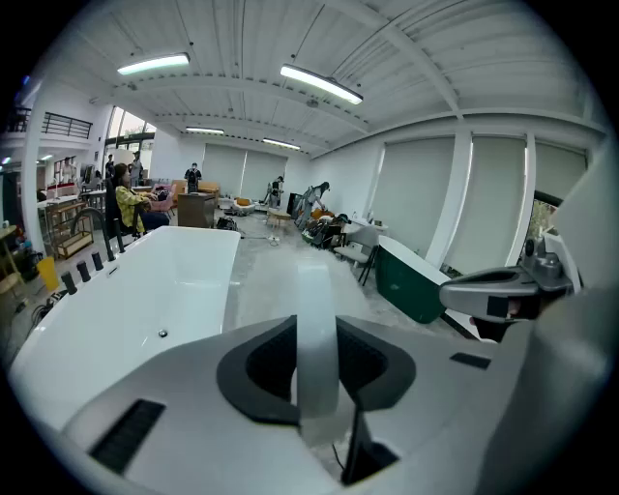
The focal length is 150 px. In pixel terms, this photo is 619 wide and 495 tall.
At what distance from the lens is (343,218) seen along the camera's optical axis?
2.256 metres

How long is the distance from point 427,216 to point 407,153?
49.40 inches

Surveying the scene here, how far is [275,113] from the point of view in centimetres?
274.8

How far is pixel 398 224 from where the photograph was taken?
90.32 inches

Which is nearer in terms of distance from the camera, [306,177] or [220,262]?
[220,262]

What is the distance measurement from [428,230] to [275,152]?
5775 millimetres

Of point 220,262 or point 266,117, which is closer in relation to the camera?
point 220,262

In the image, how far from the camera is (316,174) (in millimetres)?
5166

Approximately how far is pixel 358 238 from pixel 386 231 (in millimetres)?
836

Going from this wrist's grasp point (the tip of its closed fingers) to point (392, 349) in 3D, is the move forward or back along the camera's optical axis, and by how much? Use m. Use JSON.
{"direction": "back", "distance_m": 0.054}

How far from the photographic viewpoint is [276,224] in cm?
416.6

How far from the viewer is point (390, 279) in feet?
5.316

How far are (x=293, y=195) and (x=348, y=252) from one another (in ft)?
15.345

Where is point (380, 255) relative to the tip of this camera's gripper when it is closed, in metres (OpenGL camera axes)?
(0.869, -0.061, -1.580)

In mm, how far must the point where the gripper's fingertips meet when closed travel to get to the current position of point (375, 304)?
1750

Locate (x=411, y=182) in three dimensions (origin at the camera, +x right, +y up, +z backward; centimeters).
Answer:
(172.6, 108.8, -205.7)

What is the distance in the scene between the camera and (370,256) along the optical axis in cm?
155.5

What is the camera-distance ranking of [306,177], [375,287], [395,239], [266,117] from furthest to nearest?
[306,177]
[266,117]
[395,239]
[375,287]

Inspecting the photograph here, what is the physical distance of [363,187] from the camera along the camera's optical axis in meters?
2.963

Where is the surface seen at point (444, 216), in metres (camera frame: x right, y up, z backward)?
(1.770, 0.400, -1.491)

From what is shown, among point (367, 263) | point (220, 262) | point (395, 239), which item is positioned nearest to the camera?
point (220, 262)

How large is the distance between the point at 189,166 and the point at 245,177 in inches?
88.43

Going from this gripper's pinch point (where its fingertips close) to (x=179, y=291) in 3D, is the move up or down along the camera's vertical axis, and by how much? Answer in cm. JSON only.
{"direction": "down", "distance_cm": 30.0}

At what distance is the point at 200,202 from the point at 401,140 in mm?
3691

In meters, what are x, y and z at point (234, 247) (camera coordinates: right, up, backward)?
(-0.511, -0.010, -0.936)

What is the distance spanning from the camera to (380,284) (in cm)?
175.1

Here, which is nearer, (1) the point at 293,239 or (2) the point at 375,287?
(2) the point at 375,287
